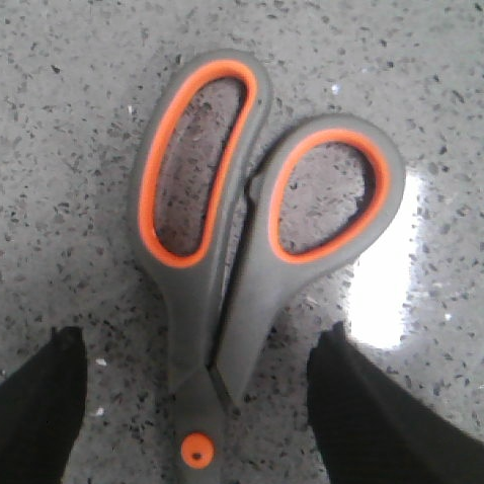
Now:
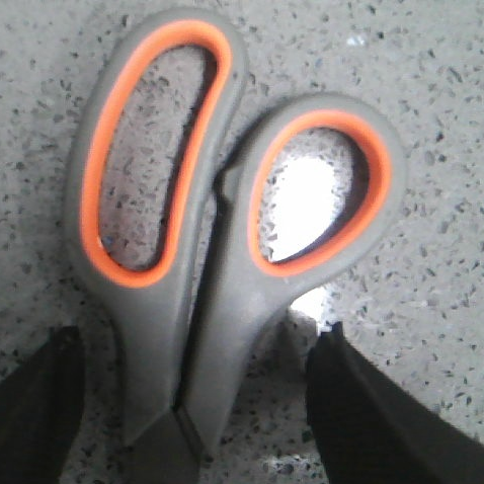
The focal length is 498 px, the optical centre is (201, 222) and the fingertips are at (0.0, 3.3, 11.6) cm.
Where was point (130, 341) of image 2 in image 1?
[174, 311]
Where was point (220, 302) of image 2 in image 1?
[244, 283]
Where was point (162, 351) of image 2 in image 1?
[198, 320]
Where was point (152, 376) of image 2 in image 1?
[190, 339]
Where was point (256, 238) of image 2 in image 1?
[277, 232]
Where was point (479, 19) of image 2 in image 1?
[481, 48]
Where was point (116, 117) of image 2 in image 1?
[169, 135]
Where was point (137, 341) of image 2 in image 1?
[179, 311]
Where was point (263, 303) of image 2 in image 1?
[280, 286]
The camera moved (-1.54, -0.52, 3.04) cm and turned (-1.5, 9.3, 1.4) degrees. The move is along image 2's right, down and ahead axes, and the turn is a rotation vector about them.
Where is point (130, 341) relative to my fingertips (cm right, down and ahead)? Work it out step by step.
Same point in image 1: (174, 311)
Lens distortion: small
With the camera's turn undone = (174, 311) rotated by (1.5, -9.3, -1.4) degrees = (94, 301)
Disparity in y = 301 - 341 = -40 px
Pixels from centre = 301 - 222 = 79 px
Depth = (focal length * move down - pixels from centre * move ahead) / disparity = (498 * (-0.52) - 79 * 3.04) / (-40) = (-258.96 - 240.16) / (-40) = -499.12 / (-40) = 12.5 cm
Right of the camera = (x - centre x) * depth / focal length = (130 - 201) * 12.5 / 498 = -1.8 cm
Down from the camera = (y - centre y) * depth / focal length = (341 - 222) * 12.5 / 498 = 3.0 cm
Offset = (right, down, depth) - fingertips = (-1.8, 3.0, 12.5) - (0.0, 3.3, 11.6) = (-1.8, -0.3, 0.9) cm
Is that point where the fingertips would close? maybe
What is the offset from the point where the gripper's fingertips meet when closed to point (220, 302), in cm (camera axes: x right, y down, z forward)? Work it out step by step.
Same point in image 1: (244, 283)
Lens distortion: small
With the camera's turn undone = (244, 283) rotated by (1.5, -9.3, -1.4) degrees = (164, 270)
Disparity in x = 164 - 220 = -56 px
Pixels from centre = 164 - 201 = -37 px
Depth = (focal length * move right - pixels from centre * move ahead) / disparity = (498 * (-1.54) - (-37) * 3.04) / (-56) = (-766.92 - (-112.48)) / (-56) = -654.44 / (-56) = 11.7 cm
Right of the camera = (x - centre x) * depth / focal length = (220 - 201) * 11.7 / 498 = 0.4 cm
Down from the camera = (y - centre y) * depth / focal length = (302 - 222) * 11.7 / 498 = 1.9 cm
Offset = (right, down, depth) - fingertips = (0.4, 1.9, 11.7) - (0.0, 3.3, 11.6) = (0.4, -1.4, 0.1) cm
Is that point where the fingertips would close? maybe
